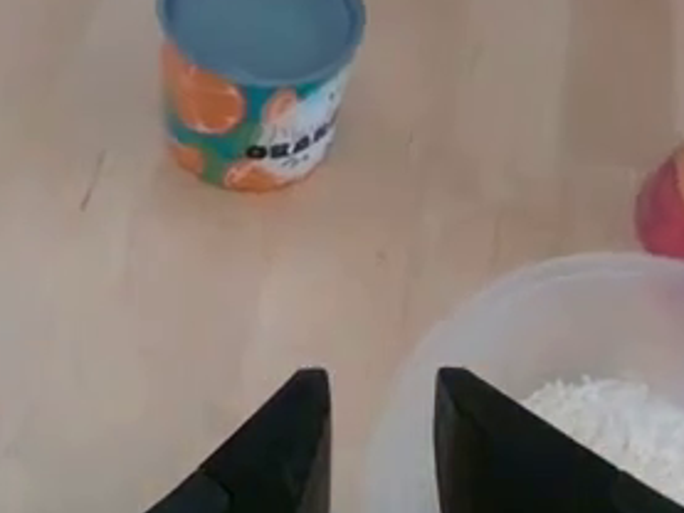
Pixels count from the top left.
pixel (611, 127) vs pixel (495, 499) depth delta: 245 millimetres
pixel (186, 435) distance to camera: 236 millimetres
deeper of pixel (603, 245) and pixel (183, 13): Pixel (603, 245)
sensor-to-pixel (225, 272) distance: 263 millimetres
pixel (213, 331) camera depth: 253 millimetres
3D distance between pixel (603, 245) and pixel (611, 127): 57 millimetres
